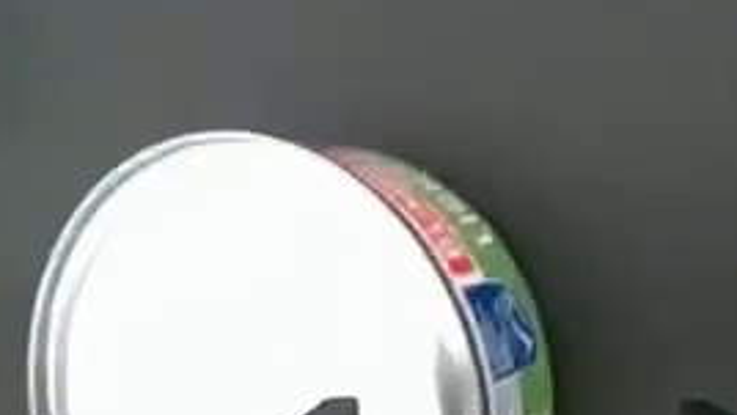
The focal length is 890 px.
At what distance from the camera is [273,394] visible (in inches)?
5.14

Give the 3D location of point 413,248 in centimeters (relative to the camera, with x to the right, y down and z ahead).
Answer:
(0.6, 0.6, 12.2)

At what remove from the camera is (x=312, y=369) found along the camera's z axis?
128 mm

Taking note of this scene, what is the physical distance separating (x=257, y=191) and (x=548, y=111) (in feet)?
0.159

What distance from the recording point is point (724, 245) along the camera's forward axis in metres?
0.129

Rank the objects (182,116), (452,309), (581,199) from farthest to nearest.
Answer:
(182,116), (581,199), (452,309)

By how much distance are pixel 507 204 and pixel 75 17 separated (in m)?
0.105

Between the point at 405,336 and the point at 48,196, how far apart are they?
110 millimetres

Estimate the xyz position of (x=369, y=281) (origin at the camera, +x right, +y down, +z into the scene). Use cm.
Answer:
(0.0, 1.1, 12.5)

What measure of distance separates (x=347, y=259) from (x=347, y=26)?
0.054 m

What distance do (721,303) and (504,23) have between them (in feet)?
0.186

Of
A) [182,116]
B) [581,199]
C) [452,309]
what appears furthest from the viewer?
[182,116]

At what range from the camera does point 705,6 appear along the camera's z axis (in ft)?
0.432

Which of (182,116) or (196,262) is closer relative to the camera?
(196,262)

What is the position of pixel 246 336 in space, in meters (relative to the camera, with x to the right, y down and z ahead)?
(-0.018, 0.019, 0.134)

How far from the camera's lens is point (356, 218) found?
125 millimetres

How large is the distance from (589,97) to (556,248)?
24 mm

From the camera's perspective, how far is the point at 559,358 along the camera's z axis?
14.2 centimetres

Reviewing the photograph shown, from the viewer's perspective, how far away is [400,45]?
0.516 feet

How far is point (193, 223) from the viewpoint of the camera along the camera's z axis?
13.6cm

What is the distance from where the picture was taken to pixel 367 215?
0.124 meters

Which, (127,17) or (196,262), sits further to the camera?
(127,17)
